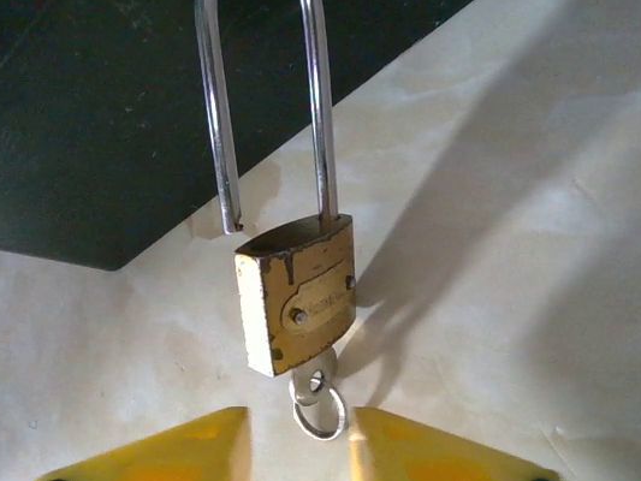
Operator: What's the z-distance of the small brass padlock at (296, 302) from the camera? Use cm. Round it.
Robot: 9
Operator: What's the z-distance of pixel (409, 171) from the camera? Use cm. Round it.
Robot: 12
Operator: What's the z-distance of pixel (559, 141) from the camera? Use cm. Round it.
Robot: 10
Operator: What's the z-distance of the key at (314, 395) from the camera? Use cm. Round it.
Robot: 11
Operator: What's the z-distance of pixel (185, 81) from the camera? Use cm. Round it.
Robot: 11
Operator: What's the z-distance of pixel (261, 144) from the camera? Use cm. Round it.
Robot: 14
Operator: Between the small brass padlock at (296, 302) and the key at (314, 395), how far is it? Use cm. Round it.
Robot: 3
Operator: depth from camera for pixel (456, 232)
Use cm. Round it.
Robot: 11
